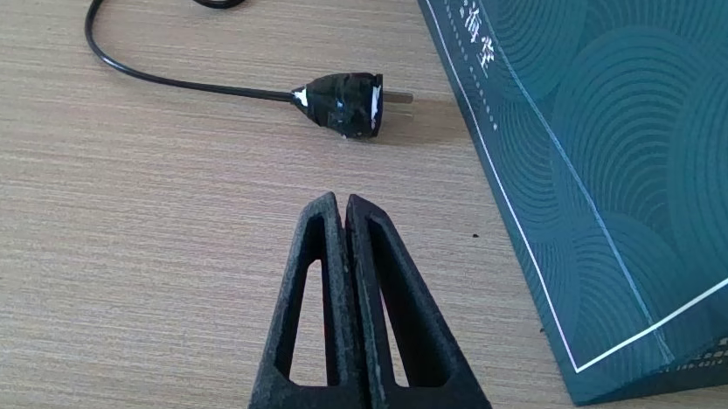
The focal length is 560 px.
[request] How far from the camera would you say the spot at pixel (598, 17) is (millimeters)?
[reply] 186mm
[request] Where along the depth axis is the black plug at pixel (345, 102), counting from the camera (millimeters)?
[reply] 261mm
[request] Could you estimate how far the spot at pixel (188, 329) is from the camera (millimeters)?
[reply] 220mm
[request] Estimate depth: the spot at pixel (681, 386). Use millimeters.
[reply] 230mm
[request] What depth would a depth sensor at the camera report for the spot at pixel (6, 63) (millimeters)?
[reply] 279mm
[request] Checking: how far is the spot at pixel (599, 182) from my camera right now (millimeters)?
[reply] 197mm
